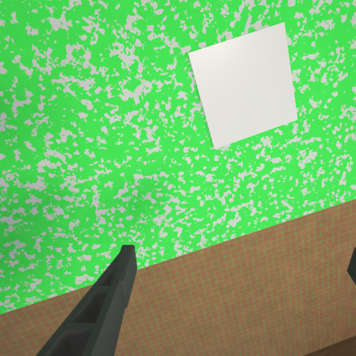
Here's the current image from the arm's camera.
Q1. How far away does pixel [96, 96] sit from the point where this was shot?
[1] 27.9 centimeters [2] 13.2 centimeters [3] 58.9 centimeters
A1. [1] 27.9 centimeters

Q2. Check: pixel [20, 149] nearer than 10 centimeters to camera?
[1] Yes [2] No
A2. [2] No

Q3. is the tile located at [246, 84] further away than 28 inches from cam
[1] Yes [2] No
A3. [2] No

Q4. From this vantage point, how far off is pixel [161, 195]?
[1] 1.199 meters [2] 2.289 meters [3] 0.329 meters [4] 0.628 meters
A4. [3] 0.329 meters

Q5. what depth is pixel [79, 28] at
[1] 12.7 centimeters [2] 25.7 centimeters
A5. [2] 25.7 centimeters

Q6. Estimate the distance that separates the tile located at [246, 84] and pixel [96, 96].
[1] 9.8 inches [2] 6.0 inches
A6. [2] 6.0 inches

